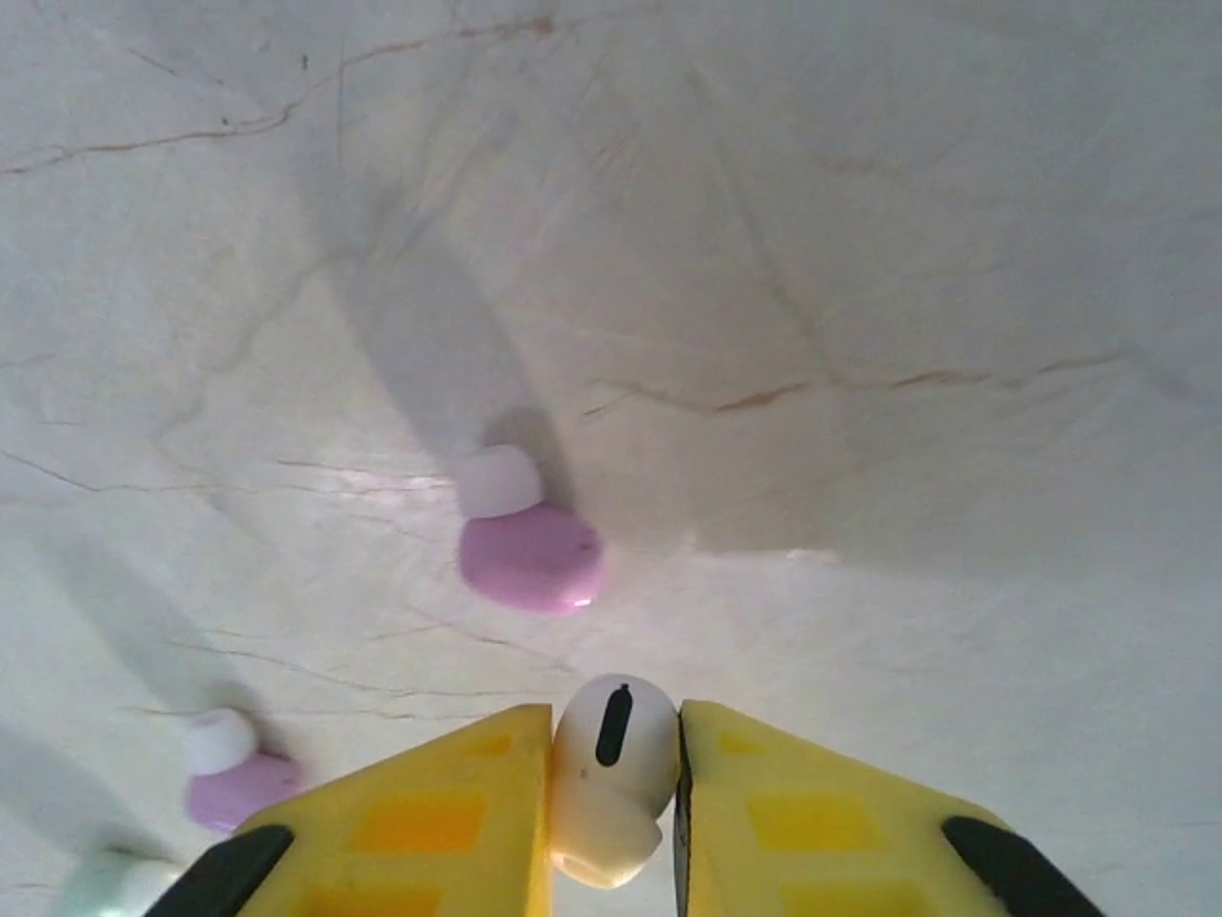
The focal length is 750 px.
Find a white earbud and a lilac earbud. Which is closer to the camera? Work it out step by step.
White earbud: pixel (499, 482), depth ≈ 10.8 cm
Lilac earbud: pixel (239, 782), depth ≈ 13.6 cm
Comparison: 10.8 < 13.6
Closer to the camera: white earbud
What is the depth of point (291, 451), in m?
0.12
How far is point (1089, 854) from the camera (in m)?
0.13
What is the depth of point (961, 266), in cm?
9.3
